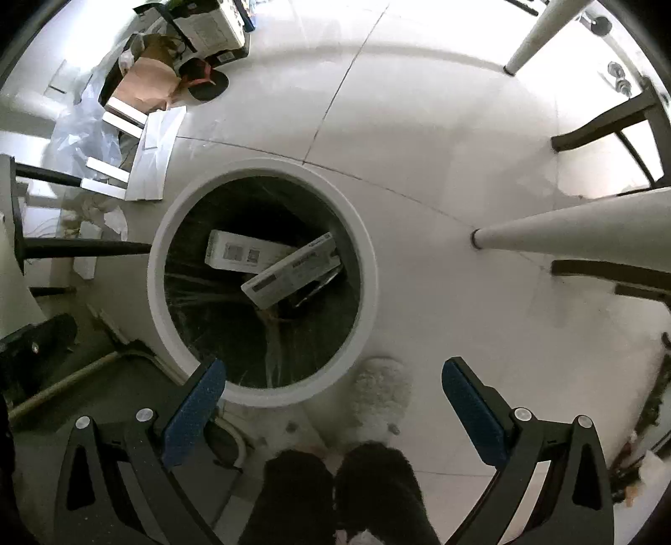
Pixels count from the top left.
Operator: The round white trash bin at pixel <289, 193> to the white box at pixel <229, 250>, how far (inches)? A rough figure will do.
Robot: approximately 4 inches
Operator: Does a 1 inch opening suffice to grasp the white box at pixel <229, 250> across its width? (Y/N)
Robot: N
